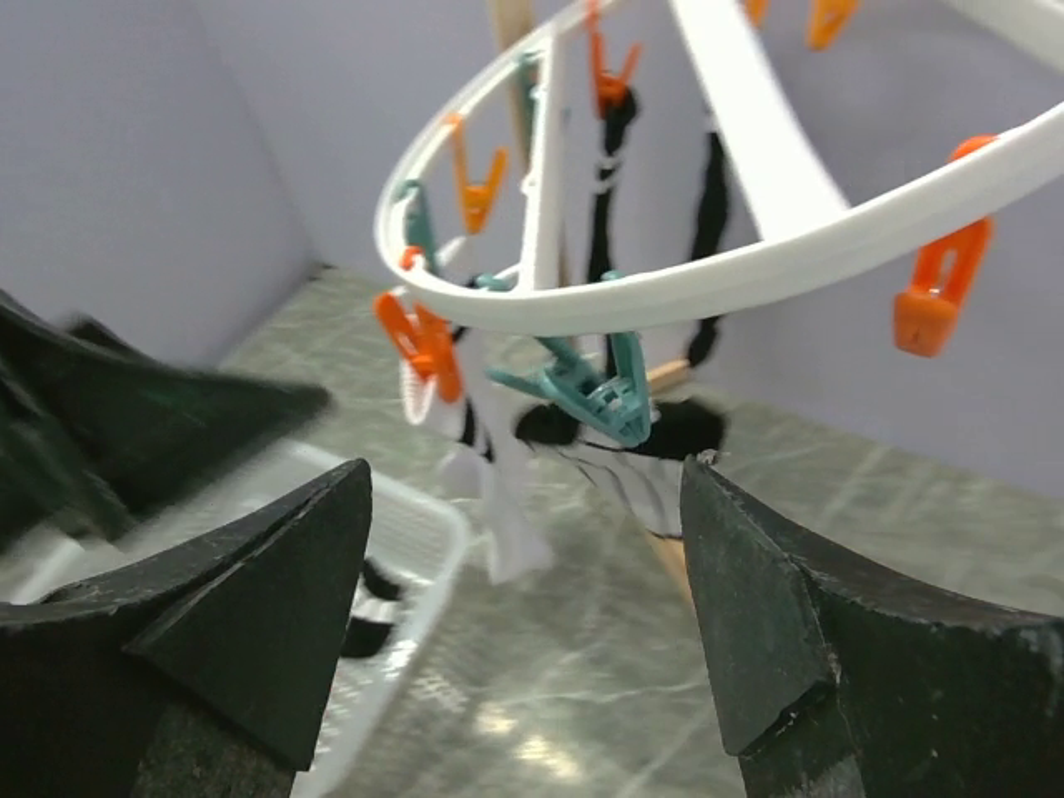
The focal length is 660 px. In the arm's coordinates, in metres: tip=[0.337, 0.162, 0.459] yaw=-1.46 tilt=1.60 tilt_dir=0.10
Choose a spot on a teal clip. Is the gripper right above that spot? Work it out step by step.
Teal clip: pixel (597, 391)
Where the gripper would land: below the picture
Error right in the picture ≈ 0.015 m
Error up in the picture ≈ 0.083 m
Picture right, in the arm's axes = (cos(yaw), sin(yaw)) = (cos(-1.46), sin(-1.46)) = (0.111, -0.994)
Picture up, in the arm's axes = (-sin(yaw), cos(yaw)) = (0.994, 0.111)
Move = error right × picture right + error up × picture up = 0.015 × (0.111, -0.994) + 0.083 × (0.994, 0.111) = (0.084, -0.006) m
New position = tip + move = (0.337, 0.162) + (0.084, -0.006) = (0.421, 0.156) m
Length of the move = √(0.084² + (-0.006)²) = 0.084 m
Lined up (within 0.02 m)? 0.084 ≥ 0.02, so no
